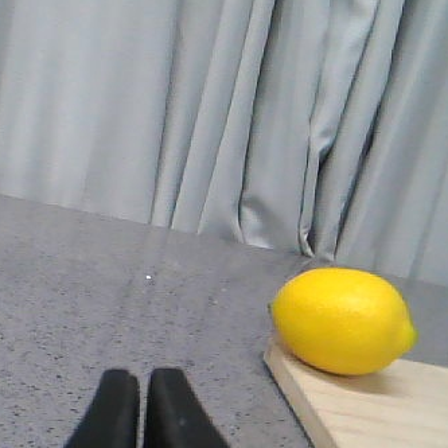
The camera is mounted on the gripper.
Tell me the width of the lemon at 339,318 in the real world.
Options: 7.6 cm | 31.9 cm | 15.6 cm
7.6 cm
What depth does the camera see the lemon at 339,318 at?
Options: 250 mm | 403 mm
403 mm
